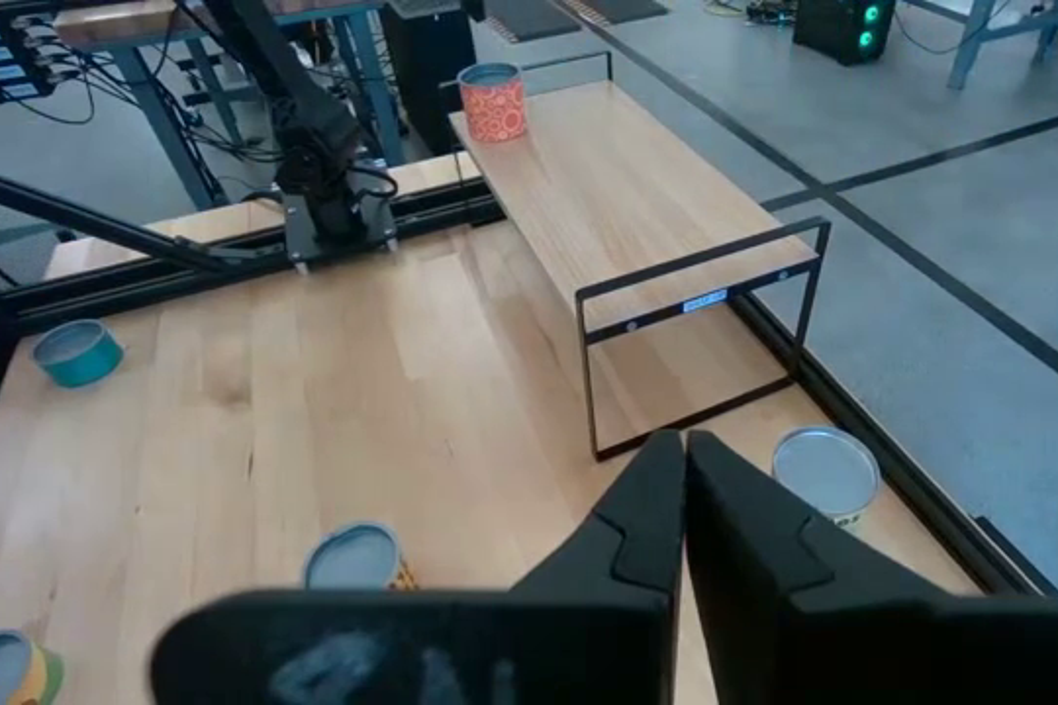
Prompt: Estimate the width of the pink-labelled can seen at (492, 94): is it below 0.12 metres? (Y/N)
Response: Y

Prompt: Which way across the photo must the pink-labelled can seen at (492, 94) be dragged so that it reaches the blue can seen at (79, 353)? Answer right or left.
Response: left

